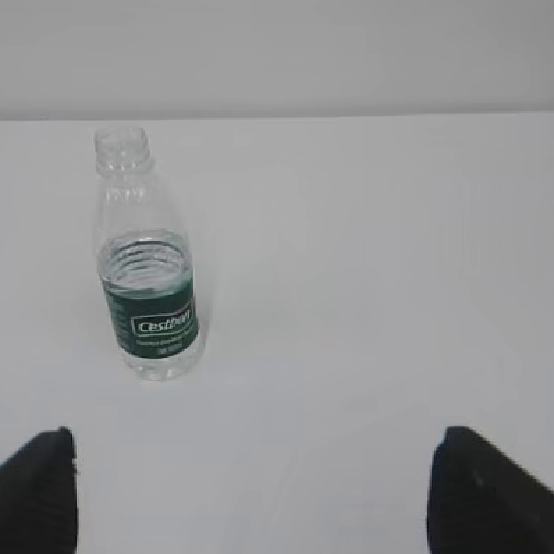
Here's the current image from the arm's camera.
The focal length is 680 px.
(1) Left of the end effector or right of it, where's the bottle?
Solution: left
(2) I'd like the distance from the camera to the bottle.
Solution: 404 millimeters
